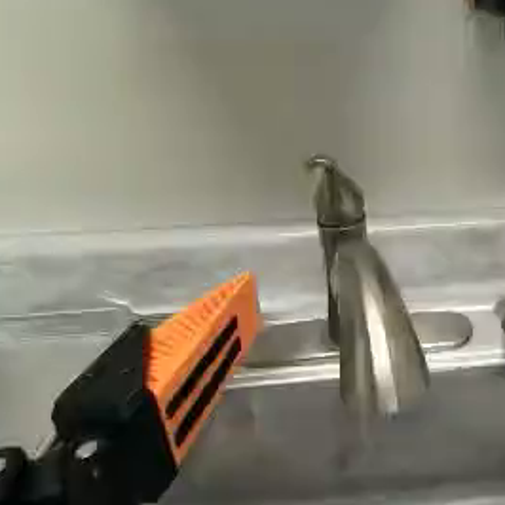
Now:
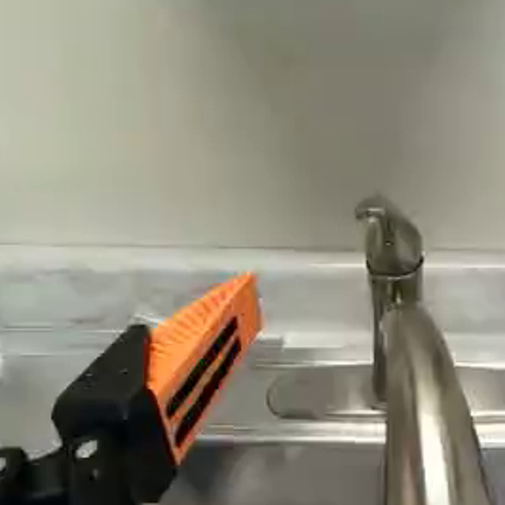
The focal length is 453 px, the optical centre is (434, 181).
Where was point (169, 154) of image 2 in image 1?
[126, 141]
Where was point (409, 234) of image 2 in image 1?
[352, 193]
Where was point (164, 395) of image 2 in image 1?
on the gripper
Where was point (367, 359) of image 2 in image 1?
[323, 313]
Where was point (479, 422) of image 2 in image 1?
[422, 353]
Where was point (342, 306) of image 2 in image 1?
[295, 267]
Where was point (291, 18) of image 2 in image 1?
[236, 12]
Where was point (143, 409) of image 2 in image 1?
on the gripper
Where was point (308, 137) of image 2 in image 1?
[257, 119]
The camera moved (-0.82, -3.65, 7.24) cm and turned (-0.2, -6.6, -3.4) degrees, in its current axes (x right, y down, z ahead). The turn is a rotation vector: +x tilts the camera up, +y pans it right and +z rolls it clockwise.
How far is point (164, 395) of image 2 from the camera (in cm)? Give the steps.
Same point in image 1: it moves with the camera, so can't triangulate
Depth ≈ 12.0 cm
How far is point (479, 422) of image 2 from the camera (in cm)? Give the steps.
Same point in image 1: (422, 353)
Lens distortion: small
Without the rotation = (422, 353) rotated by (0.2, 6.6, 3.4) degrees = (464, 352)
Shift in y = 352 - 422 = -70 px
Pixels from centre = 352 - 181 = 171 px
Depth = (focal length · move down - pixels from centre · move ahead) / shift = (453 · (-3.65) - 171 · 7.24) / (-70) = (-1653.45 - 1238.04) / (-70) = -2891.49 / (-70) = 41.3 cm
